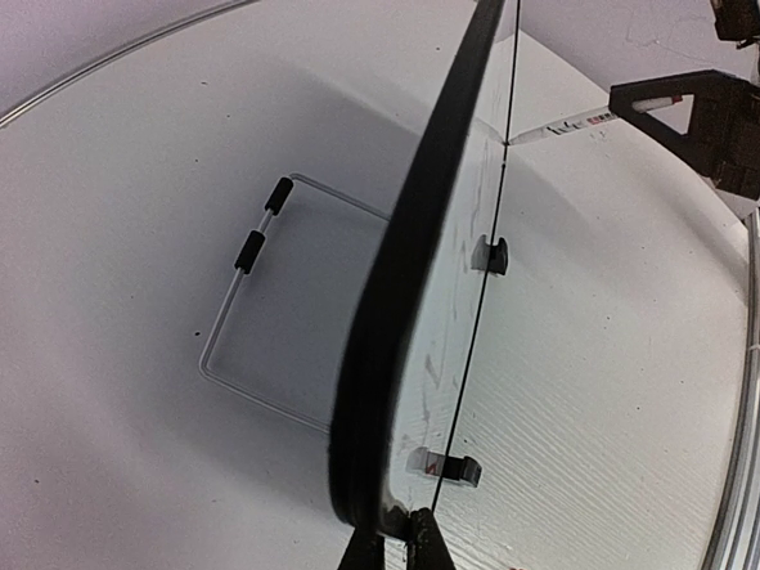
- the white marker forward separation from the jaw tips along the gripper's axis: 0.225 m
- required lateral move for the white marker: right
